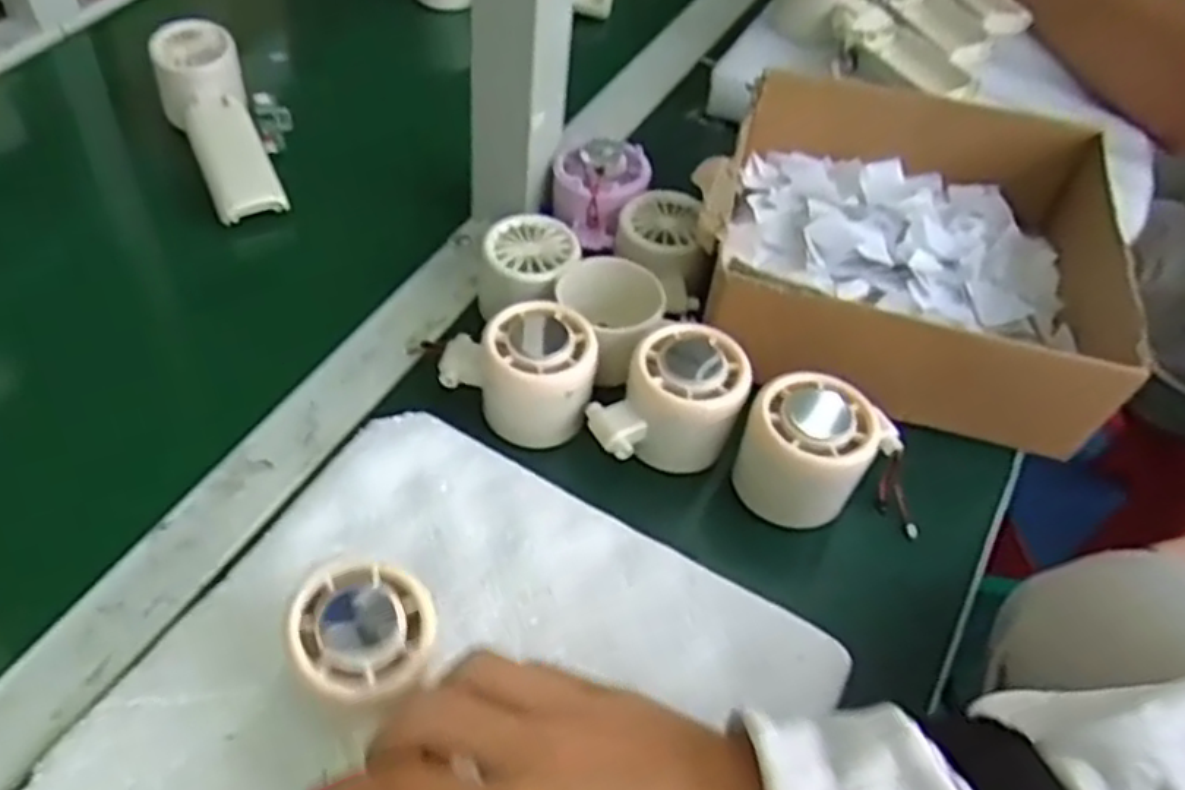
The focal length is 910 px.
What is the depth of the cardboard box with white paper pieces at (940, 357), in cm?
51.0
